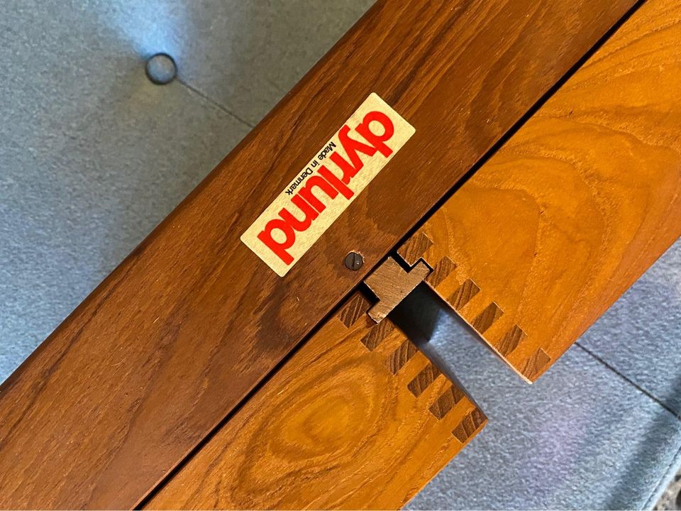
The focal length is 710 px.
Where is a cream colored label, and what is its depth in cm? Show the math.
Pixel: (328, 185)
Endpoints: (261, 257), (394, 111)
Size in pixels = √((394 - 261)² + (257 - 111)²) = 197 px
Real size ≈ 6.0 cm
Depth = focal length × real size / size in pixels = 710 × 6.0 / 197 = 21.6 cm
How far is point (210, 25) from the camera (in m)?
0.305
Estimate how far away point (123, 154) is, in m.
0.305
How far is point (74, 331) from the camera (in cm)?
22.0
